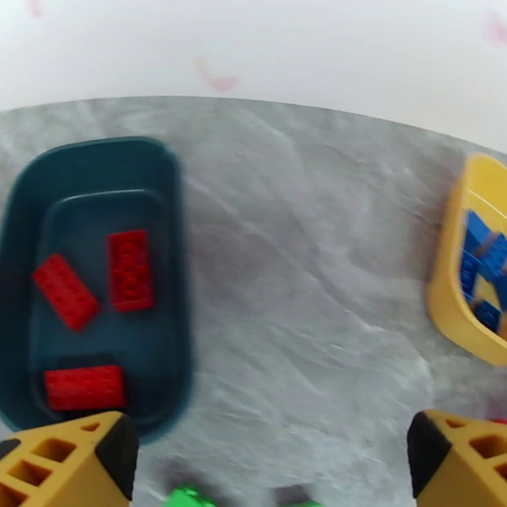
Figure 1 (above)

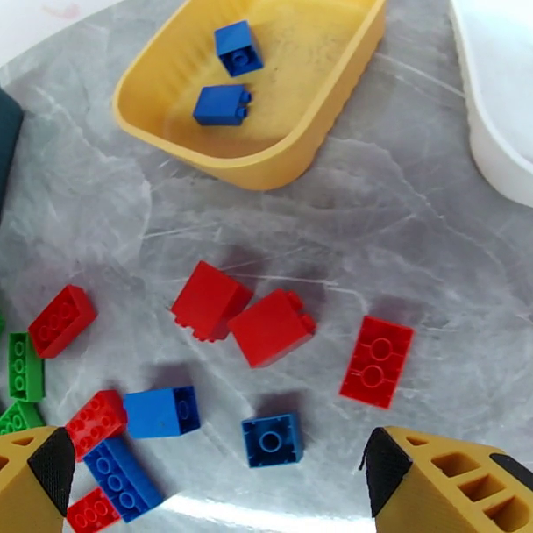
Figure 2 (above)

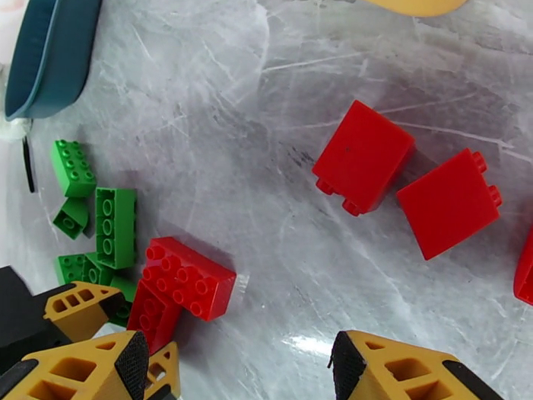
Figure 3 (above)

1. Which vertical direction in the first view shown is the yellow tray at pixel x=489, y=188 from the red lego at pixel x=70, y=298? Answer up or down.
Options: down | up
up
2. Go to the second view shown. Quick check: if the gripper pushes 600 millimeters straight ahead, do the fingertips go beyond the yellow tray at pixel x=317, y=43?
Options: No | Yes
Yes
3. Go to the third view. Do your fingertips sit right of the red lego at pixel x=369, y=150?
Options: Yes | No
No
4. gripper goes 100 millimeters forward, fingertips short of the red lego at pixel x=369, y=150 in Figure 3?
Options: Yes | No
No
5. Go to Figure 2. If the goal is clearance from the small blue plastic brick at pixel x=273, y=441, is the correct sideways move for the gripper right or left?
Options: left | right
left
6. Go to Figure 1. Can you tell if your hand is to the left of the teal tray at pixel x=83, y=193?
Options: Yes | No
No
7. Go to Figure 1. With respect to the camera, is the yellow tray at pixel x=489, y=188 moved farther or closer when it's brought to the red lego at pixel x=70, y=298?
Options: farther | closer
closer
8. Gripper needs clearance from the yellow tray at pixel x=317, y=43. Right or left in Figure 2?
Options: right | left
left
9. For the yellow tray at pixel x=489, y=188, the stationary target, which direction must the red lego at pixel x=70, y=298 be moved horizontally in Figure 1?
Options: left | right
right
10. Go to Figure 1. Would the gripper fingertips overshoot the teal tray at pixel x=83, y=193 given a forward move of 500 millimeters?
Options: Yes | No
Yes
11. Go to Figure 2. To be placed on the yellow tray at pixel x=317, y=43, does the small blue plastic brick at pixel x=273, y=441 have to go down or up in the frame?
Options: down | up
up
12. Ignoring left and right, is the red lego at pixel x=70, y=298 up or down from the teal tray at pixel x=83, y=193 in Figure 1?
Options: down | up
down
